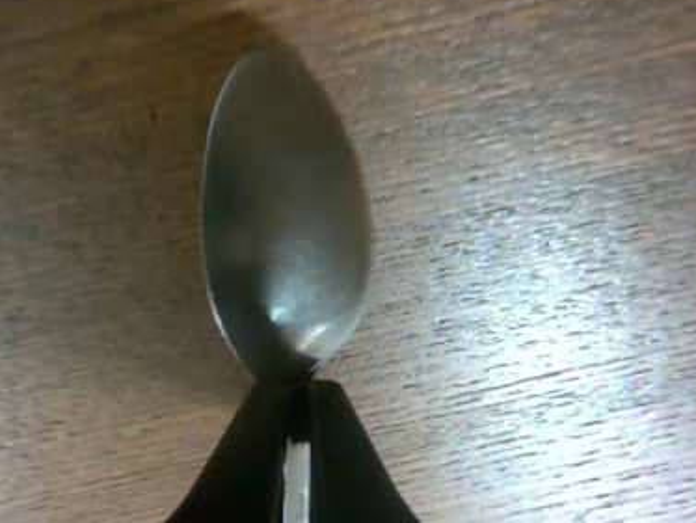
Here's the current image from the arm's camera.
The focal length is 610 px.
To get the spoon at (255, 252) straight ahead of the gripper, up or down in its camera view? The answer is up.
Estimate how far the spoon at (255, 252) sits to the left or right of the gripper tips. It comes to 0.005 m to the left.
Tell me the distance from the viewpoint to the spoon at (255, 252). The spoon at (255, 252) sits about 0.085 m away.
